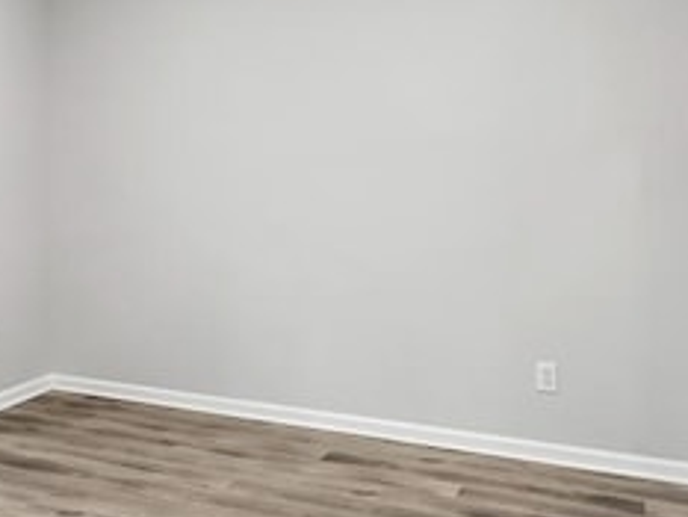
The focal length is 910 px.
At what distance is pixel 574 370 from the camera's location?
4.45 m

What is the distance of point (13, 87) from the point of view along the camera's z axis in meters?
4.77

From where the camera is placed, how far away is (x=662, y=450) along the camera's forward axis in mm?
4392

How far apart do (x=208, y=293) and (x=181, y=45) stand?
1.37 m

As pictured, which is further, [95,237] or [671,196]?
[95,237]

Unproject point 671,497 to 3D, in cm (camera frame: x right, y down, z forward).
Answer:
(125, 95, 417)

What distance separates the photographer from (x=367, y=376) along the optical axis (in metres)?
4.71

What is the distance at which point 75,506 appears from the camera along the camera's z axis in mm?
3519

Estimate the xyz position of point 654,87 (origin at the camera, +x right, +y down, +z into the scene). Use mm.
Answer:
(1260, -743, 4245)

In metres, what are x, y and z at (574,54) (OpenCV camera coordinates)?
(0.97, -0.91, 4.32)

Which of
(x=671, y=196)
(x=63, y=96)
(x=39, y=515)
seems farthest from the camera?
(x=63, y=96)

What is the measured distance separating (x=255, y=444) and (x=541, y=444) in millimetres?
1290

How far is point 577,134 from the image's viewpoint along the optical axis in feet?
14.2

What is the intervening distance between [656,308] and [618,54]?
1102mm

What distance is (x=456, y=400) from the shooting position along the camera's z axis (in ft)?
15.1

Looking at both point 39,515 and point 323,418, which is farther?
point 323,418

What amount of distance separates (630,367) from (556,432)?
1.43ft

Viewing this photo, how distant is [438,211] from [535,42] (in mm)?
873

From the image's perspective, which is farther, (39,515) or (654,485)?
(654,485)

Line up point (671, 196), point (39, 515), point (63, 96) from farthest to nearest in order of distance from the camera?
point (63, 96) → point (671, 196) → point (39, 515)

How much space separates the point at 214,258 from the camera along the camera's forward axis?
4.90 metres

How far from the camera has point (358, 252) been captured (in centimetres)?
467

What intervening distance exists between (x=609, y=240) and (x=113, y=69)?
267cm
